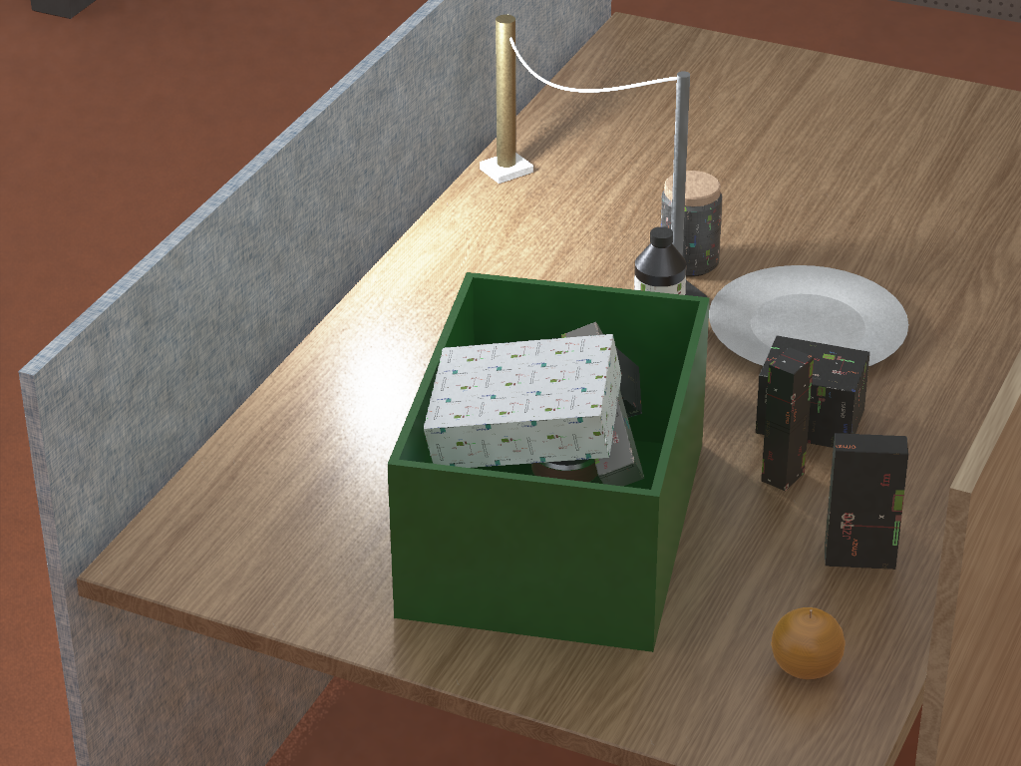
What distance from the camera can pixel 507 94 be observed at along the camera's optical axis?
3.492m

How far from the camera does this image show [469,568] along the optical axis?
267.8 centimetres

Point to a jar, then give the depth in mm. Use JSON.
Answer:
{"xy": [697, 220], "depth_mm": 3280}

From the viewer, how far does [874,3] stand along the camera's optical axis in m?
5.495

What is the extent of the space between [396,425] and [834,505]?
0.600m

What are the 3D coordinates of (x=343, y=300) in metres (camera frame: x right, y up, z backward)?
(-0.229, 0.113, -3.293)

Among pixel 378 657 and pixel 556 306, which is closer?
pixel 378 657

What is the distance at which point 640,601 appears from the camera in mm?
2656

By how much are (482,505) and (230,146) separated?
8.145ft

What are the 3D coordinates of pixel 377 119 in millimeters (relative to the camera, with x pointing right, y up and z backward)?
(-183, 362, -3293)

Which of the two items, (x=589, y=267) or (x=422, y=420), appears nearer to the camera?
(x=422, y=420)

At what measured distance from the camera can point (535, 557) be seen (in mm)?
2650

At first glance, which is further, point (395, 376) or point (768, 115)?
point (768, 115)

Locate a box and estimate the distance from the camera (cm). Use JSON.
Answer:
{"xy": [523, 402], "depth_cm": 268.7}

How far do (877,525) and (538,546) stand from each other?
1.366 feet

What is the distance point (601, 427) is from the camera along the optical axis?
265.1cm

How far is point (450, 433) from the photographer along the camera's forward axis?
2.684m

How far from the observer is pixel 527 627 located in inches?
106.73

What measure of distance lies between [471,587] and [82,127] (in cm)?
260.6
